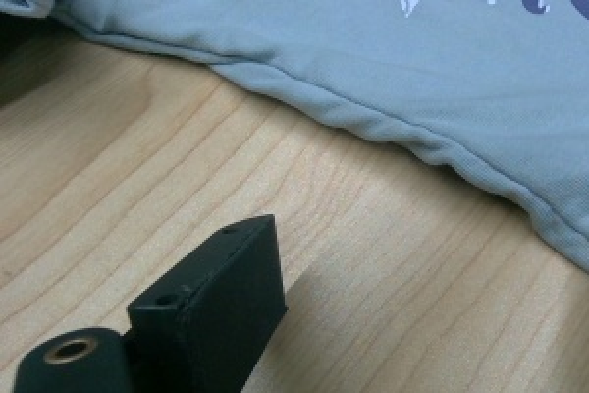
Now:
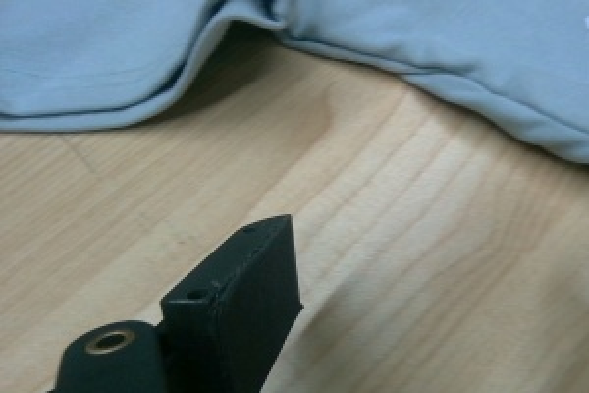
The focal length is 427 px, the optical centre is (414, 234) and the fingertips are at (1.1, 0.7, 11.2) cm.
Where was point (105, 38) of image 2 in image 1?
out of view
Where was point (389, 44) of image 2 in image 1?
[189, 32]
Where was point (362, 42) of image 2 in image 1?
[163, 32]
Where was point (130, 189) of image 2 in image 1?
out of view
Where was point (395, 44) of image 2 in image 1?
[194, 32]
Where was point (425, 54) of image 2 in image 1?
[226, 42]
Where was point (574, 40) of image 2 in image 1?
[388, 22]
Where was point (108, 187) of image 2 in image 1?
out of view
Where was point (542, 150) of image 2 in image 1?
[347, 131]
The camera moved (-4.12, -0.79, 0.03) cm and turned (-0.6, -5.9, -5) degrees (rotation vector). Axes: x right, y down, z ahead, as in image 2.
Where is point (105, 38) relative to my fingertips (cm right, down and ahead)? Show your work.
Match in image 1: out of view, so can't triangulate
Depth by eye ~ 15.5 cm
Right of the camera ~ -11.4 cm
Down from the camera ~ -7.2 cm
Offset = (right, down, depth) - fingertips = (-11.4, -7.2, 15.5) - (1.1, 0.7, 11.2) = (-12.5, -7.9, 4.3) cm
If I closed now, would that point be between the fingertips? no
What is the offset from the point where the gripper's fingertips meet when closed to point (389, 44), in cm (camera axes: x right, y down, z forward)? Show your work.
Match in image 1: (189, 32)
Lens distortion: small
Without the rotation = (189, 32) rotated by (0.6, 5.9, 5) degrees = (259, 19)
Disparity in x = 259 - 389 = -130 px
Pixels from centre = 259 - 414 = -155 px
Depth = (focal length * move right - pixels from centre * move ahead) / disparity = (427 * (-4.12) - (-155) * 0.03) / (-130) = (-1759.24 - (-4.65)) / (-130) = -1754.59 / (-130) = 13.5 cm
Right of the camera = (x - centre x) * depth / focal length = (389 - 414) * 13.5 / 427 = -0.8 cm
Down from the camera = (y - centre y) * depth / focal length = (44 - 234) * 13.5 / 427 = -6.0 cm
Offset = (right, down, depth) - fingertips = (-0.8, -6.0, 13.5) - (1.1, 0.7, 11.2) = (-1.9, -6.7, 2.3) cm
If I closed now, would that point be between the fingertips? no
